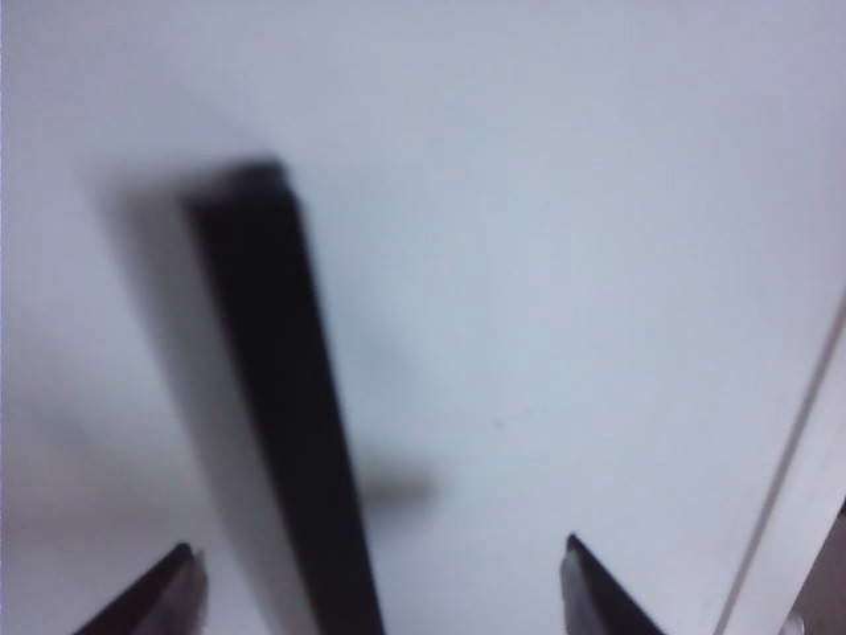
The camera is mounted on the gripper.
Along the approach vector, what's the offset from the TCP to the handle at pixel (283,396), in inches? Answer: 1.0in.
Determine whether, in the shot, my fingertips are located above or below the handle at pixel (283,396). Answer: Below.
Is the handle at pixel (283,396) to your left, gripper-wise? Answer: Yes.
